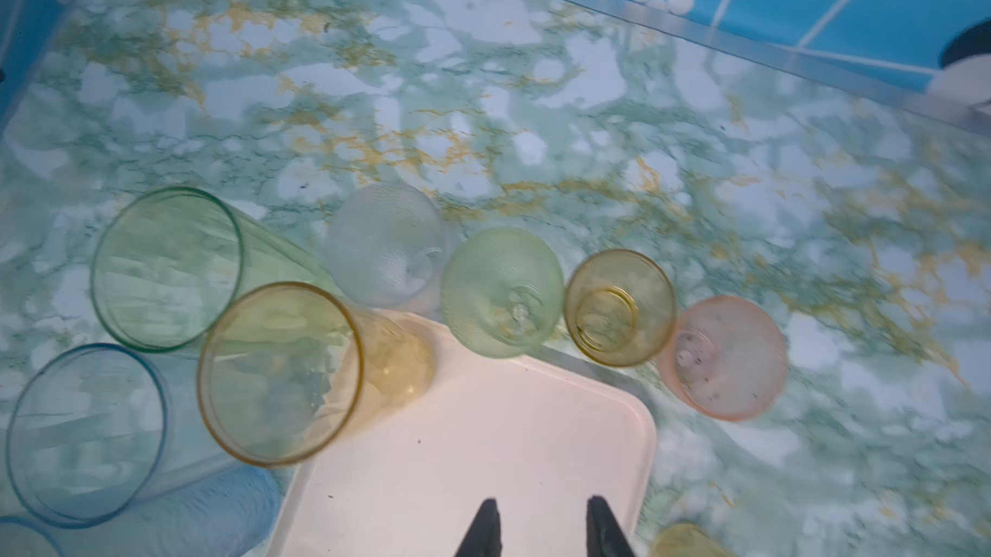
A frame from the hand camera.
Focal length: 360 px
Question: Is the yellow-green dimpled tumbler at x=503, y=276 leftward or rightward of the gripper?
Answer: left

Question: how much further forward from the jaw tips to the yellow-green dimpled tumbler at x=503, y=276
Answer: approximately 15.3 cm

